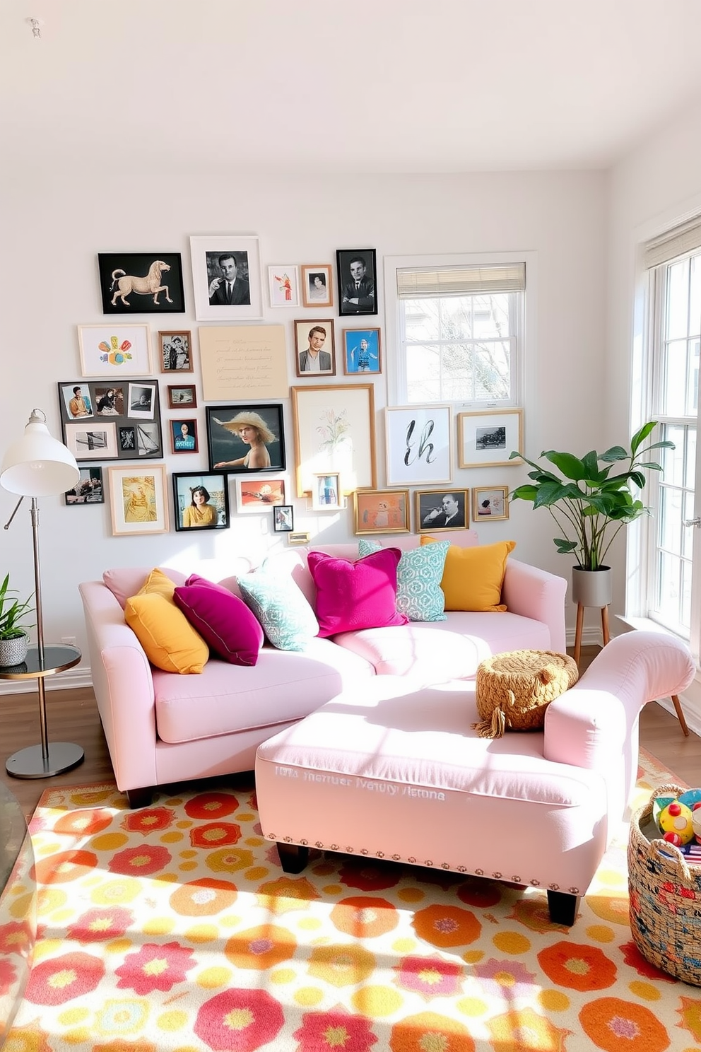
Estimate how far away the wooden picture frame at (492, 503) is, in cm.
472.3
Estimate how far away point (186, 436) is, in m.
4.383
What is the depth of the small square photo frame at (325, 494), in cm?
453.5
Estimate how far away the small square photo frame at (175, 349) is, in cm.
432.4
